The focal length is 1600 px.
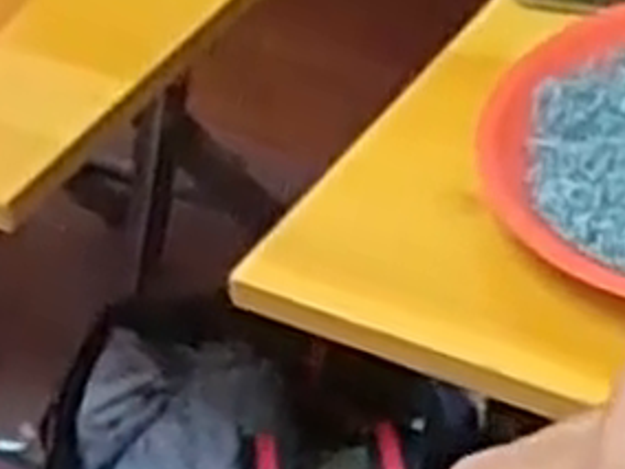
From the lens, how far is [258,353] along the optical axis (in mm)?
1032

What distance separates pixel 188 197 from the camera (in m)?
1.067

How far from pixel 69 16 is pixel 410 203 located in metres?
0.221

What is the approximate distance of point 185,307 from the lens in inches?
40.70

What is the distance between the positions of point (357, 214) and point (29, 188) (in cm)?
14.3

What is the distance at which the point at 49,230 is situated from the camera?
1.302 meters

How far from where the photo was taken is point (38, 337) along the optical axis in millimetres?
1318

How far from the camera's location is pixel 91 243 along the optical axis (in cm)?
131.9

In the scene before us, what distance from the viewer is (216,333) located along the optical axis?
1.030 m

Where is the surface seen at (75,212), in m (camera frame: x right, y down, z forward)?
(-0.191, -0.018, 1.307)

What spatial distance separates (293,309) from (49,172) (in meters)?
0.135

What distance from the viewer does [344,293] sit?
24.66 inches

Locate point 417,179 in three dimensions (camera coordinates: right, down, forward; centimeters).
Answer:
(4.3, -2.2, 65.4)

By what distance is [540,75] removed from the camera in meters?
0.648

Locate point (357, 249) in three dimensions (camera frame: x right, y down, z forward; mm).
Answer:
(18, 6, 637)
